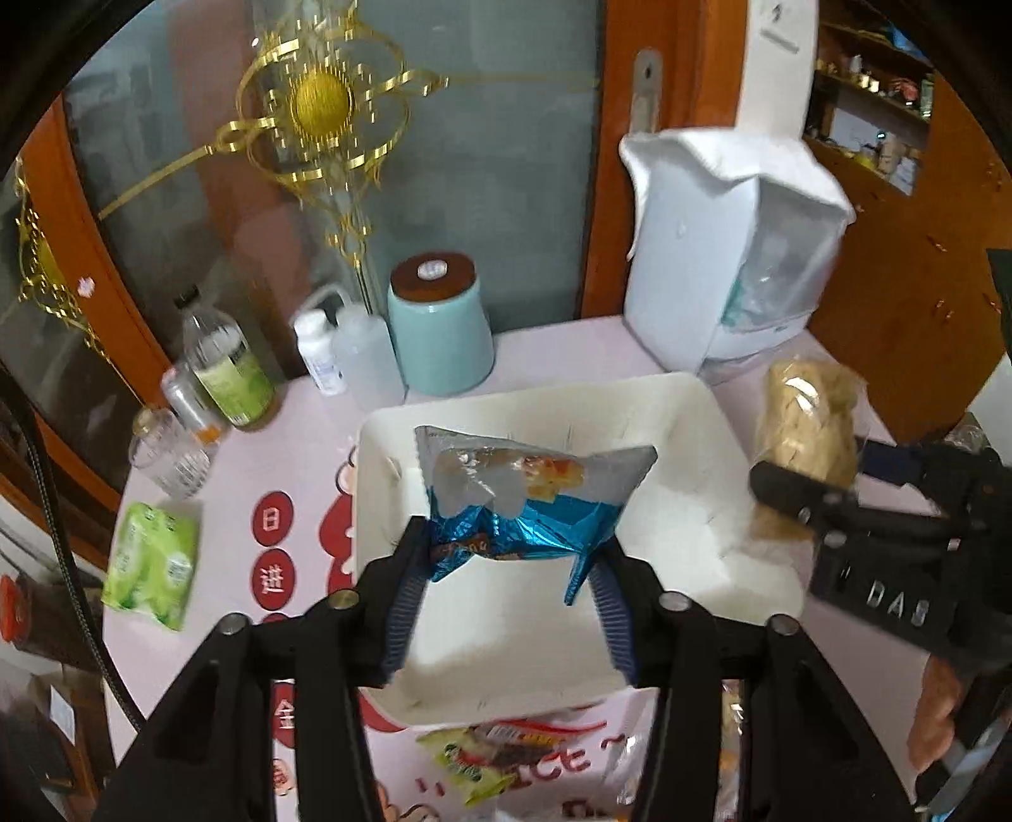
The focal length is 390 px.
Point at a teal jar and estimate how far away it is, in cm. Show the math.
Pixel: (441, 332)
Endpoints: (392, 335), (484, 313)
Size in pixels = sqrt((484 - 392)^2 + (335 - 313)^2) = 95 px
Actual size: about 9.5 cm
Distance = focal length * actual size / size in pixels = 390 * 9.5 / 95 = 39.0 cm
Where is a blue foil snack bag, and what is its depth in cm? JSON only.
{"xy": [500, 497], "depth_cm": 10.2}
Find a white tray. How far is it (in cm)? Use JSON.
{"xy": [497, 643], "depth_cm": 27.6}
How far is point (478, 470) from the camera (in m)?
0.105
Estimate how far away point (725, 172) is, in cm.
22.3
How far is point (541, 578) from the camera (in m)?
0.308
